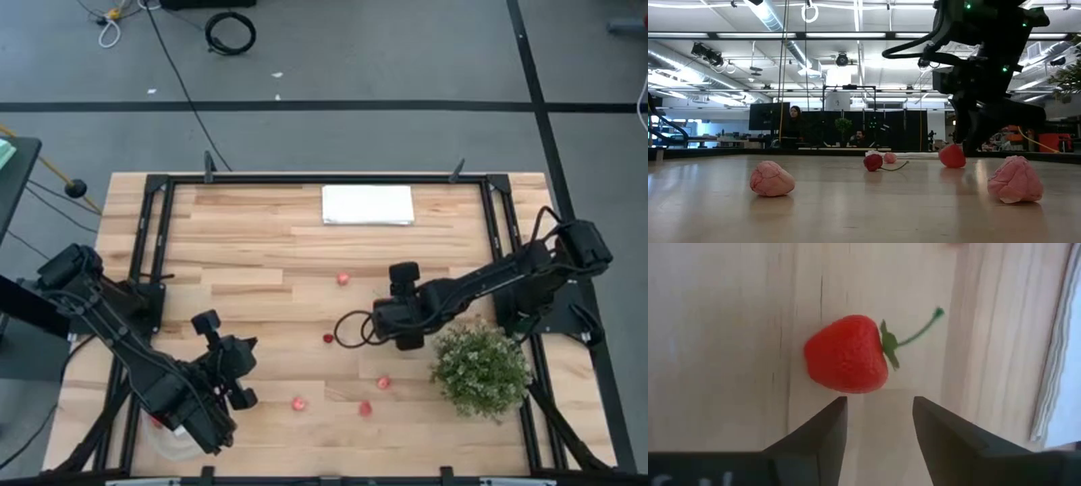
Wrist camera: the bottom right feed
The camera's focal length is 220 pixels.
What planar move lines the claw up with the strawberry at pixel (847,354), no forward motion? Move 1.7 cm to the left and 2.6 cm up to align with the strawberry at pixel (847,354).
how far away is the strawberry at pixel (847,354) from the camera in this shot Looks like 9.8 cm.
